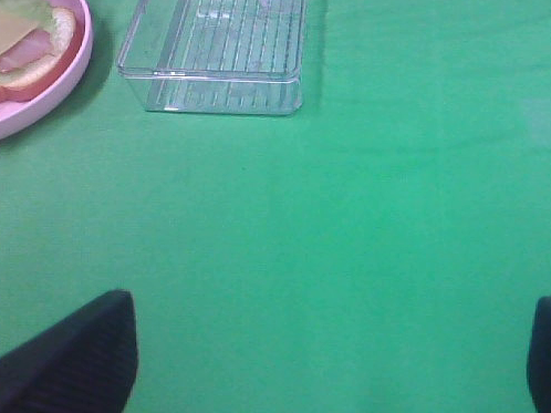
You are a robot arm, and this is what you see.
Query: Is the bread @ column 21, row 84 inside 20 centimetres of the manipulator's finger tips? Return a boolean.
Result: False
